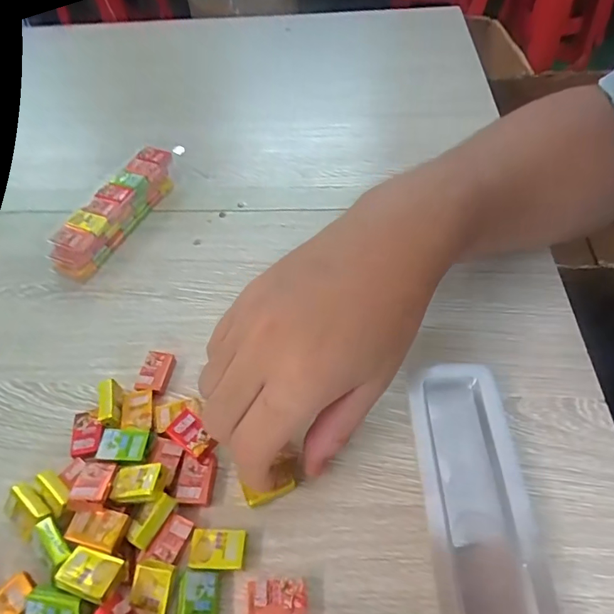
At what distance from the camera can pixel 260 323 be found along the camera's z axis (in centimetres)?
20.3

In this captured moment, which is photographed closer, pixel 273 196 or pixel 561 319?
pixel 561 319

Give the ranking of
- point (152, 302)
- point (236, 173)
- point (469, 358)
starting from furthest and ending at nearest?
point (236, 173) > point (152, 302) > point (469, 358)

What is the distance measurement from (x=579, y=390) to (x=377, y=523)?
0.137 meters

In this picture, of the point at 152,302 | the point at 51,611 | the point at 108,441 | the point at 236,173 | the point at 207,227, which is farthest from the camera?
the point at 236,173

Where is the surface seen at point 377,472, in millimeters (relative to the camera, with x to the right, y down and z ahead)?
(37, 87, 236)

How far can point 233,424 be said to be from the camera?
0.653ft

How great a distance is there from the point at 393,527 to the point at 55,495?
0.170 meters

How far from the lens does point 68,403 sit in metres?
0.275

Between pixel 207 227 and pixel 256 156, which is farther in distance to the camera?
pixel 256 156

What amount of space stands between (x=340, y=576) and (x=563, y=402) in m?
0.152

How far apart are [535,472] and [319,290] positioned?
0.147m

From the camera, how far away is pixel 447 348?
0.277 metres

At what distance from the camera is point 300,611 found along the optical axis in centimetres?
19.6

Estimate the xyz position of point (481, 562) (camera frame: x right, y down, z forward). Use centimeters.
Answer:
(8.1, 11.8, 20.7)

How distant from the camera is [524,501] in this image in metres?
0.221

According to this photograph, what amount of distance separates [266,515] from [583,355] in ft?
0.667

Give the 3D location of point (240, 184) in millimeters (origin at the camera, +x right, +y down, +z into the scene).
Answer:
(-59, -110, 403)

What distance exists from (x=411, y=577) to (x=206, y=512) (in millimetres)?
104

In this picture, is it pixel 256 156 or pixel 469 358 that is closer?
pixel 469 358

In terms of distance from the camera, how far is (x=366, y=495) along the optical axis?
0.229 m

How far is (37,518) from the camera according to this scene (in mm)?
221

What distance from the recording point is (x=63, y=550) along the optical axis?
20.9cm
